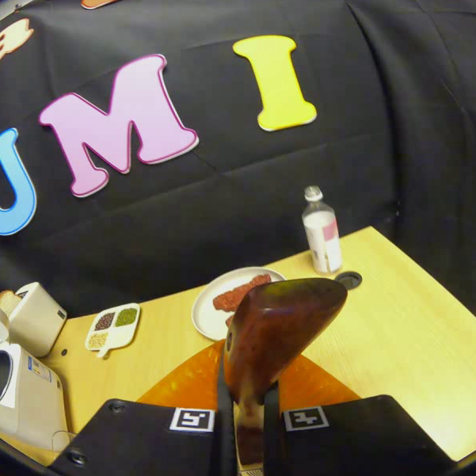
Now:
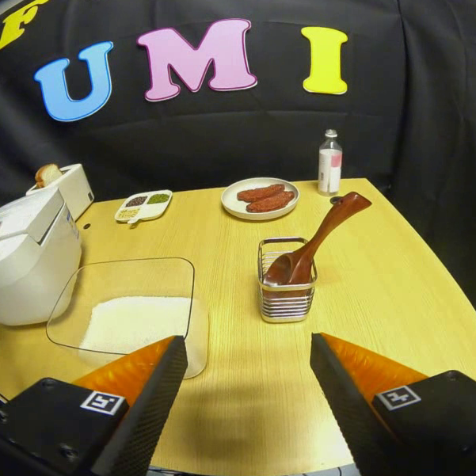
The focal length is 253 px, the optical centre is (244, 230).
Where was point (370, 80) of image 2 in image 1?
[339, 90]
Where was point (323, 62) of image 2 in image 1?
[274, 83]
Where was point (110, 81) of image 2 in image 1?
[30, 180]
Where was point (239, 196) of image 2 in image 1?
[216, 305]
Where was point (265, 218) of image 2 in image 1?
hidden
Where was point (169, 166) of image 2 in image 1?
[134, 267]
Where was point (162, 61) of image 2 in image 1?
[75, 141]
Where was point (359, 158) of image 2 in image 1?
[357, 194]
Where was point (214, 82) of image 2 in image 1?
[144, 154]
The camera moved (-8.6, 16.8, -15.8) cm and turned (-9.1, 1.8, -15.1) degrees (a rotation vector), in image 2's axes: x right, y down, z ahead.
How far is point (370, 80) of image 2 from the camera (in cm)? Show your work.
Match in image 1: (339, 90)
Lens distortion: too large to triangulate
Estimated depth ≈ 64.6 cm
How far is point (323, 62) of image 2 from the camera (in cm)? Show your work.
Match in image 1: (274, 83)
Lens distortion: too large to triangulate
Estimated depth ≈ 61.0 cm
